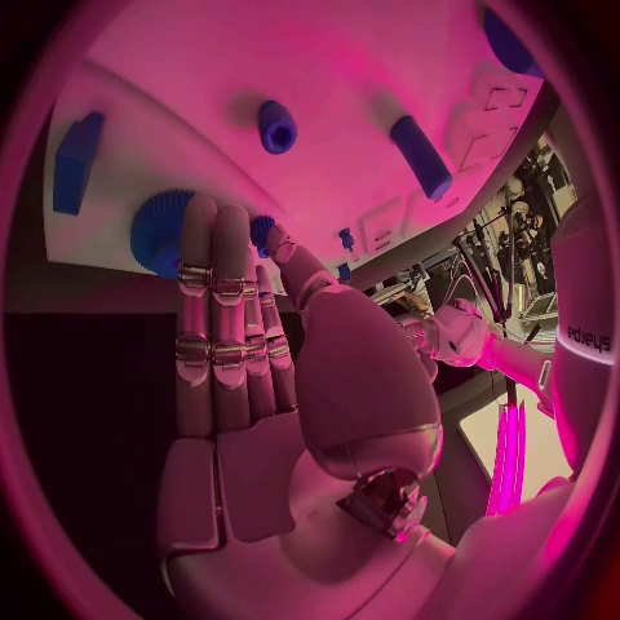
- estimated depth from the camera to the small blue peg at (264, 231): 11.6 centimeters.
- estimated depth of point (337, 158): 8.7 centimeters.
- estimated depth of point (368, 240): 21.4 centimeters.
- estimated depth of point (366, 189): 12.9 centimeters.
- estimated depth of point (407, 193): 14.5 centimeters.
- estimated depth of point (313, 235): 17.3 centimeters.
